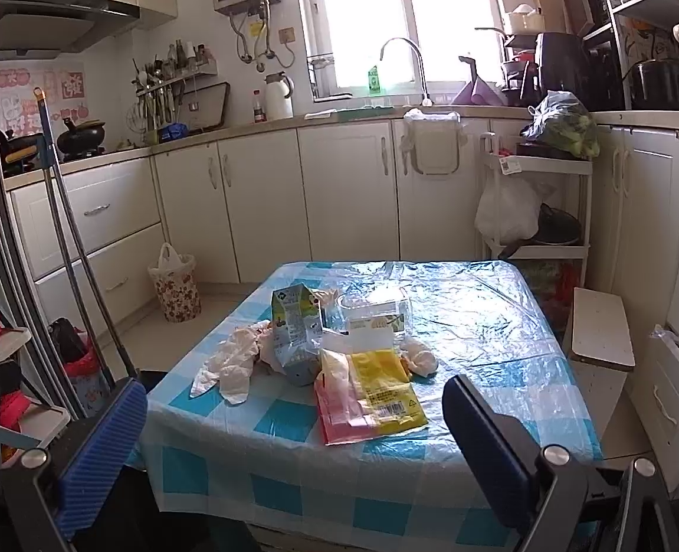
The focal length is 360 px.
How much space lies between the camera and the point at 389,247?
141.8 cm

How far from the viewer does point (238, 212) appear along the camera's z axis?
1.519m

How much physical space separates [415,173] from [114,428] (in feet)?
4.290

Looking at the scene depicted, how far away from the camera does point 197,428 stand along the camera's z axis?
0.329m

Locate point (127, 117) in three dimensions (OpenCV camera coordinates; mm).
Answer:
(-1281, -997, 1809)

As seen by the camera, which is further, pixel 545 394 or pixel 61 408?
pixel 61 408

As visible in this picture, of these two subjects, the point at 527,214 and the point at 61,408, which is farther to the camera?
the point at 527,214

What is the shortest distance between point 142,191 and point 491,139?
1454 millimetres

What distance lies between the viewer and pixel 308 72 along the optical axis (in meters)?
1.704

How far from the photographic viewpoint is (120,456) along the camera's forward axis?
0.079 meters

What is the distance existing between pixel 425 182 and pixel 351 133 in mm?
330

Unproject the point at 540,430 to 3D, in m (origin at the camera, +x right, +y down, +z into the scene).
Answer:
(0.197, 0.144, 0.287)

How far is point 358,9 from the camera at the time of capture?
156.5 cm

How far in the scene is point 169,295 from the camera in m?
1.435

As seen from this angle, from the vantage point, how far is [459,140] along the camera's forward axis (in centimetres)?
113.2

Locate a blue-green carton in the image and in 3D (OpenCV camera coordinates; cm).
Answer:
(294,333), at (-5.1, 6.6, 41.3)

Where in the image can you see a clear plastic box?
(374, 312)

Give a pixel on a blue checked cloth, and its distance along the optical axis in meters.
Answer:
(270, 493), 0.323 meters

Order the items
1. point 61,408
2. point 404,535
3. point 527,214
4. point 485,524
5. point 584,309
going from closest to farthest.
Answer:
point 485,524, point 404,535, point 61,408, point 584,309, point 527,214

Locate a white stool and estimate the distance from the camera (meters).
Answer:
(597, 328), 0.713 meters

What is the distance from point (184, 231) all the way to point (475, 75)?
160.0 cm
